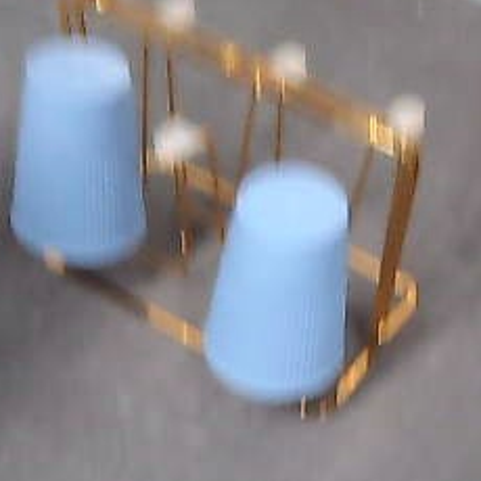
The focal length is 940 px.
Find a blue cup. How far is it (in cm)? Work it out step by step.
Location: (80, 210)
Edge pixels: (78, 38), (78, 264)
Apparent size = 264 − 38 = 226 px
True size ≈ 12.5 cm
Depth = focal length × true size / apparent size = 940 × 12.5 / 226 = 52.0 cm
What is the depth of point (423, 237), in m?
0.658
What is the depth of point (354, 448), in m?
0.552
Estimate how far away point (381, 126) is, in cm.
46.7
